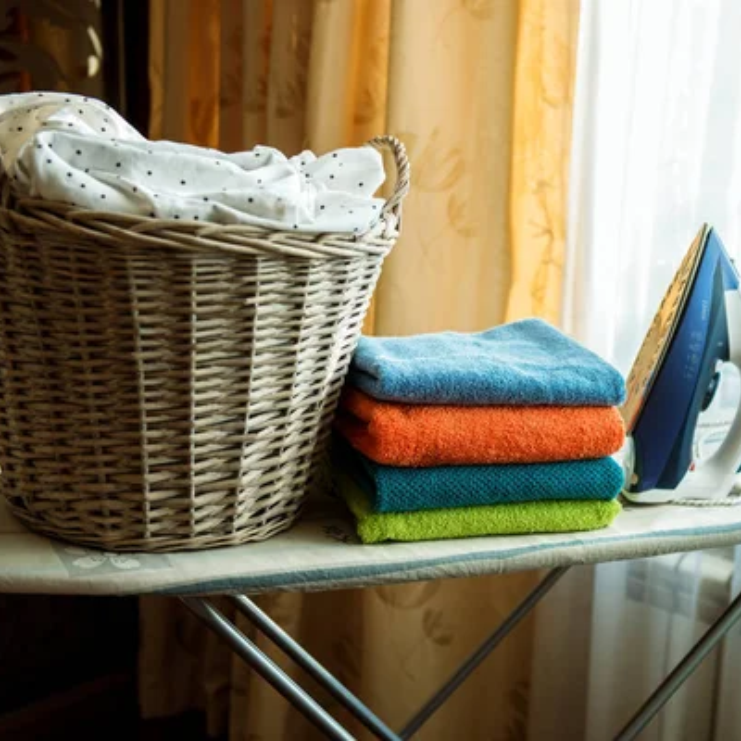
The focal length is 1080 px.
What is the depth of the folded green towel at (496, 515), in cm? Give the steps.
Edge pixels: (340, 495), (614, 521)
Physical span ~ 21.3 cm
Span in pixels = sqrt((614 - 340)**2 + (521 - 495)**2) = 275 px
Depth = focal length * physical span / span in pixels = 1080 * 21.3 / 275 = 83.7 cm
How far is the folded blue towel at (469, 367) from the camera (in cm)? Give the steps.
Edge pixels: (346, 377), (623, 377)
Physical span ~ 21.6 cm
Span in pixels = 623 - 346 = 277 px
Depth = focal length * physical span / span in pixels = 1080 * 21.6 / 277 = 84.2 cm
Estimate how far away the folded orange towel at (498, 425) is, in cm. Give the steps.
Edge pixels: (334, 425), (623, 445)
Physical span ~ 22.0 cm
Span in pixels = sqrt((623 - 334)**2 + (445 - 425)**2) = 290 px
Depth = focal length * physical span / span in pixels = 1080 * 22.0 / 290 = 81.9 cm
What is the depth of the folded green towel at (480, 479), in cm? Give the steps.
Edge pixels: (338, 464), (625, 477)
Physical span ~ 22.1 cm
Span in pixels = sqrt((625 - 338)**2 + (477 - 464)**2) = 287 px
Depth = focal length * physical span / span in pixels = 1080 * 22.1 / 287 = 83.2 cm
